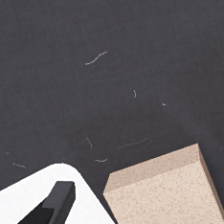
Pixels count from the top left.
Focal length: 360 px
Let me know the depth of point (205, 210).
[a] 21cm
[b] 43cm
[a] 21cm
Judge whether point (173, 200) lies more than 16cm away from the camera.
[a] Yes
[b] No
[a] Yes
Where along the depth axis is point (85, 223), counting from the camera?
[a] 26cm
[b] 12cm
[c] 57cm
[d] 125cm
[a] 26cm
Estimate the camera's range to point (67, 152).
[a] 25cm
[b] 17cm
[a] 25cm
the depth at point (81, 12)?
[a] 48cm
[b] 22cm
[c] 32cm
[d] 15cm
[b] 22cm
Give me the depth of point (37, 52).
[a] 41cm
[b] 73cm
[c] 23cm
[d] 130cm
[c] 23cm
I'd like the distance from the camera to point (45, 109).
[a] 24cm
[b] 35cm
[a] 24cm
